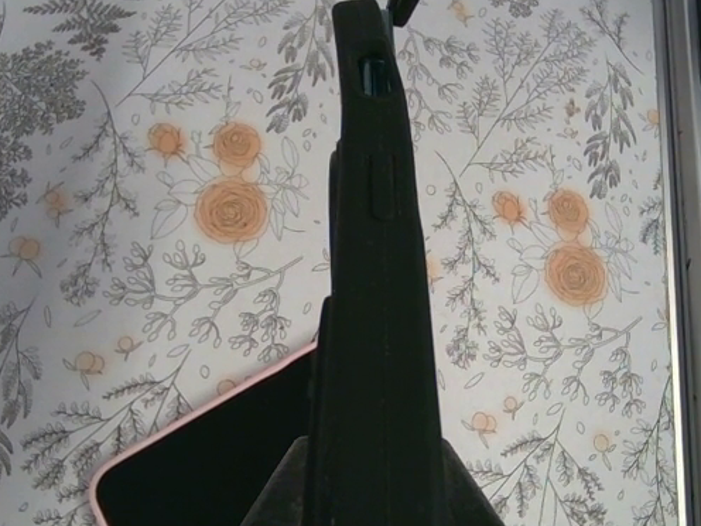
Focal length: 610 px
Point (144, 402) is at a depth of 30.0 cm.
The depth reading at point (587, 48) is 41.6 cm.
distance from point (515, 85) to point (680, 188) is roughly 12.7 cm
